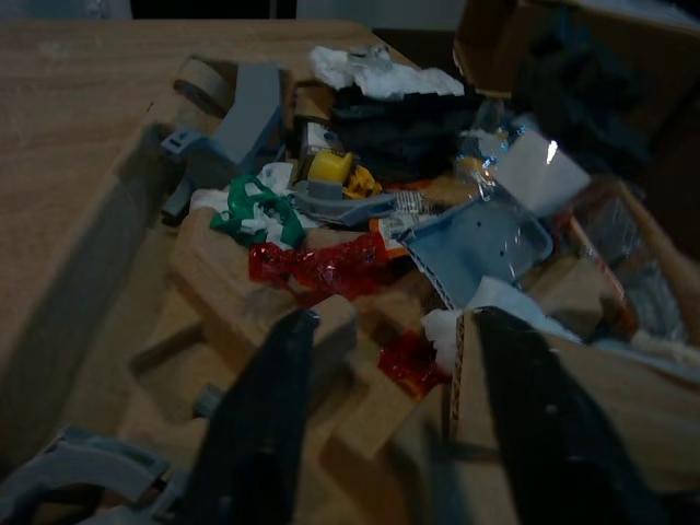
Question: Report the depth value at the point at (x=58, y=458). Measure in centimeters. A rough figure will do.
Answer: about 12 centimeters

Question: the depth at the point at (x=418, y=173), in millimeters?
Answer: about 285 millimeters

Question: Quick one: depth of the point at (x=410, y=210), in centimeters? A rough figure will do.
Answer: about 25 centimeters

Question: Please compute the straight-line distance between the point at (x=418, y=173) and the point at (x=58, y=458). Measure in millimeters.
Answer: about 233 millimeters

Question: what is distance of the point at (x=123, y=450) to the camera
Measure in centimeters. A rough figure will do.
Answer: about 13 centimeters

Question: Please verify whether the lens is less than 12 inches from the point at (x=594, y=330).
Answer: yes

